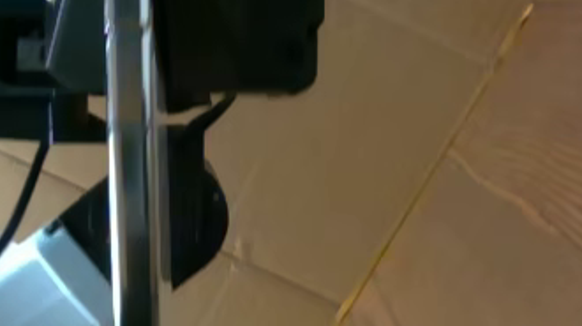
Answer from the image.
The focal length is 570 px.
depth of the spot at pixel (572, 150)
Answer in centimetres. 55.6 cm
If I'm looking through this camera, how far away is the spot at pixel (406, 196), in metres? 0.817 m
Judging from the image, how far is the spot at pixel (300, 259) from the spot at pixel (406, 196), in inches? 6.8 in
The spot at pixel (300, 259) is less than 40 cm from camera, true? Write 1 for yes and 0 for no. 0
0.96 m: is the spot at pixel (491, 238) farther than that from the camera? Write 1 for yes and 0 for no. 0
